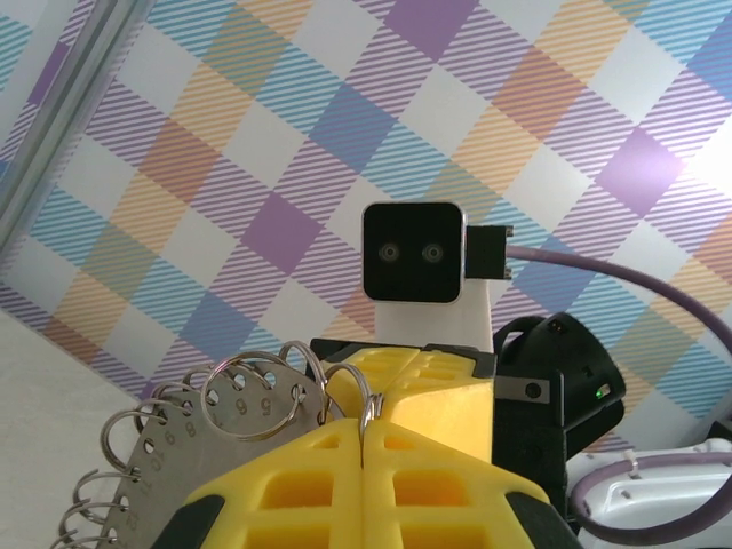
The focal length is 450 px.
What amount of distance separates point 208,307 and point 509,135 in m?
0.491

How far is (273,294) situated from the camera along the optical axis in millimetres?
659

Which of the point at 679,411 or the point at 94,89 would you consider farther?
the point at 679,411

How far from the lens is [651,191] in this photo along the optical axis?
0.605 meters

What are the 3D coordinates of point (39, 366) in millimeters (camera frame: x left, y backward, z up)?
(404, -561, -114)

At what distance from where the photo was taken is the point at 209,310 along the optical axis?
668 millimetres

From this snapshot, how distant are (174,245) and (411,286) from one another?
21.70 inches

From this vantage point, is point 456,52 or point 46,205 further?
point 46,205

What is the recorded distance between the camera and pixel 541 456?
0.167 metres

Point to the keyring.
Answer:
[172,459]

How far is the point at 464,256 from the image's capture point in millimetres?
185

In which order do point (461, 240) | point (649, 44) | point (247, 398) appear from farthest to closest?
1. point (649, 44)
2. point (461, 240)
3. point (247, 398)

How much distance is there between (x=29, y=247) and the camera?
0.664 metres

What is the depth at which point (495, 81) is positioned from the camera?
0.589 meters

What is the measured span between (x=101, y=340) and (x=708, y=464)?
0.744 m

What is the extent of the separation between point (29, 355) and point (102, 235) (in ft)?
0.622

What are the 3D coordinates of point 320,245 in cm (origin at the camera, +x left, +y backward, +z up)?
(5.5, -64.3, 4.4)

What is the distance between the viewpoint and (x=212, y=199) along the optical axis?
0.640m
